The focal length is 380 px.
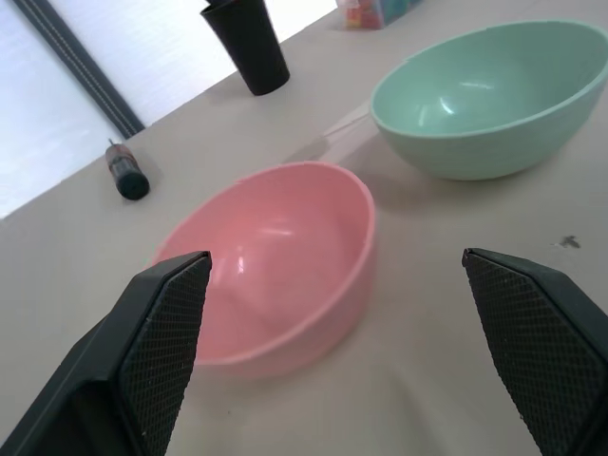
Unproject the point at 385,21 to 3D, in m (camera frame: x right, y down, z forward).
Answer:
(0.123, -0.316, 0.555)

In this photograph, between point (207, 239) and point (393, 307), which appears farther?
point (207, 239)

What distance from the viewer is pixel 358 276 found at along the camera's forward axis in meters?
0.172

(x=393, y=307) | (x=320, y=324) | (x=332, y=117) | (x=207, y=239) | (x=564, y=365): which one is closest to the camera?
(x=564, y=365)

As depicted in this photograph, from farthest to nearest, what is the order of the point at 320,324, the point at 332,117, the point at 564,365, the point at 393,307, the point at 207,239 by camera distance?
the point at 332,117, the point at 207,239, the point at 393,307, the point at 320,324, the point at 564,365

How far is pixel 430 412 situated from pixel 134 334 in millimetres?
143

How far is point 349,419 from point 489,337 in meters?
0.106

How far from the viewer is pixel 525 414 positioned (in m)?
0.075

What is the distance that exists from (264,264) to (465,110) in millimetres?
203

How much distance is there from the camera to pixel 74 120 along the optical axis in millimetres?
794

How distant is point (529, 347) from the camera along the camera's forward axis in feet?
0.241

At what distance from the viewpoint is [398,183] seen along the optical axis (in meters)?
0.279

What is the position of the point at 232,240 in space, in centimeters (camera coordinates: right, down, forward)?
(-5.1, 0.7, 27.1)

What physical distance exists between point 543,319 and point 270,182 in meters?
0.213

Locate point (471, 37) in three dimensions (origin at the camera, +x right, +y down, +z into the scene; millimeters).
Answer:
(131, -150, 286)

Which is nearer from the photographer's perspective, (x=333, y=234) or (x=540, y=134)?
(x=540, y=134)

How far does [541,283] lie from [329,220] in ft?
0.588

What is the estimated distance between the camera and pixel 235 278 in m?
0.258

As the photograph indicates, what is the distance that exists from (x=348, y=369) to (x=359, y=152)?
0.675 ft

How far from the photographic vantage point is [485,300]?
0.303ft

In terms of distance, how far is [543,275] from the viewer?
0.244ft

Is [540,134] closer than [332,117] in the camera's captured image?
Yes

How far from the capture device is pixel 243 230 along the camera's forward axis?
0.895 ft
